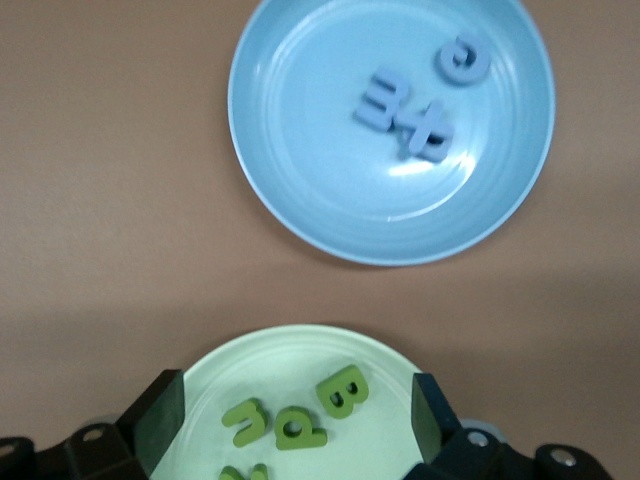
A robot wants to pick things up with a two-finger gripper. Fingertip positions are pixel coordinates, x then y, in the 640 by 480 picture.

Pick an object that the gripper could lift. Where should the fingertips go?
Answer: [[273, 395], [317, 464]]

